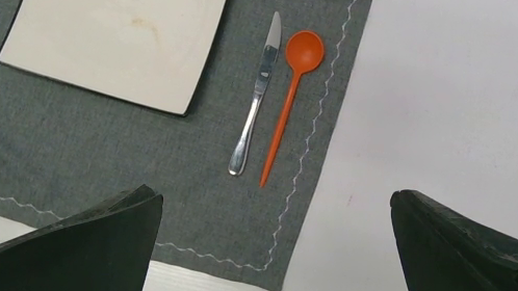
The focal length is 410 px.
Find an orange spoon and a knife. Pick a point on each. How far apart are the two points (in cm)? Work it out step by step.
Orange spoon: pixel (306, 50), depth ~ 44.7 cm
Knife: pixel (236, 165), depth ~ 44.8 cm
Offset across the image ~ 14.7 cm
Depth offset = 44.8 - 44.7 = 0.1 cm
Total distance = sqrt(offset across the image**2 + depth offset**2) = sqrt(14.7**2 + 0.1**2) = 14.7 cm
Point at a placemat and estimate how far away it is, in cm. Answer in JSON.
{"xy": [45, 149], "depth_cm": 44.3}
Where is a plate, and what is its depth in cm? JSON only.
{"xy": [119, 15], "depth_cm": 44.4}
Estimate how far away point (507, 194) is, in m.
0.458
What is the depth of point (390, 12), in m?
0.464
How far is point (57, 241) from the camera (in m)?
0.088
